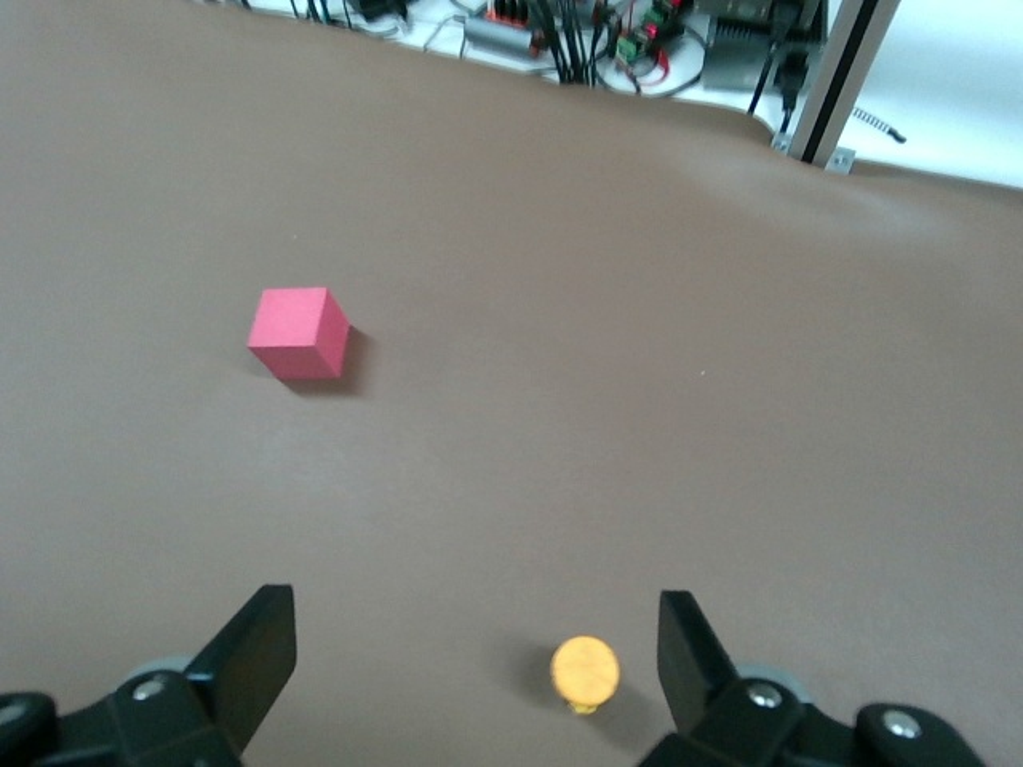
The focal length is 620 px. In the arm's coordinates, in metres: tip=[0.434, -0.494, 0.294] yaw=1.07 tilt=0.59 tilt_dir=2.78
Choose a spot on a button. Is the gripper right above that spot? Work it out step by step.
Button: pixel (584, 673)
Where the gripper would land: (546, 683)
Error right in the image ≈ 0.026 m
Error up in the image ≈ 0.002 m
Image right, in the arm's axes = (cos(yaw), sin(yaw)) = (cos(1.07), sin(1.07)) = (0.480, 0.877)
Image up, in the arm's axes = (-sin(yaw), cos(yaw)) = (-0.877, 0.480)
Move = error right · image right + error up · image up = 0.026 · (0.480, 0.877) + 0.002 · (-0.877, 0.480) = (0.011, 0.024) m
Goal = tip + move = (0.434, -0.494) + (0.011, 0.024) = (0.445, -0.470) m
Distance to move = √(0.011² + 0.024²) = 0.026 m
Lined up (within 0.02 m)? 0.026 ≥ 0.02, so no
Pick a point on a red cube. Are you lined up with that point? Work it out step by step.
Red cube: pixel (299, 334)
Where the gripper would land: (546, 683)
Error right in the image ≈ -0.191 m
Error up in the image ≈ 0.263 m
Image right, in the arm's axes = (cos(yaw), sin(yaw)) = (cos(1.07), sin(1.07)) = (0.480, 0.877)
Image up, in the arm's axes = (-sin(yaw), cos(yaw)) = (-0.877, 0.480)
Move = error right · image right + error up · image up = -0.191 · (0.480, 0.877) + 0.263 · (-0.877, 0.480) = (-0.322, -0.041) m
Goal = tip + move = (0.434, -0.494) + (-0.322, -0.041) = (0.112, -0.535) m
Distance to move = √((-0.322)² + (-0.041)²) = 0.325 m
Lined up (within 0.02 m)? 0.325 ≥ 0.02, so no
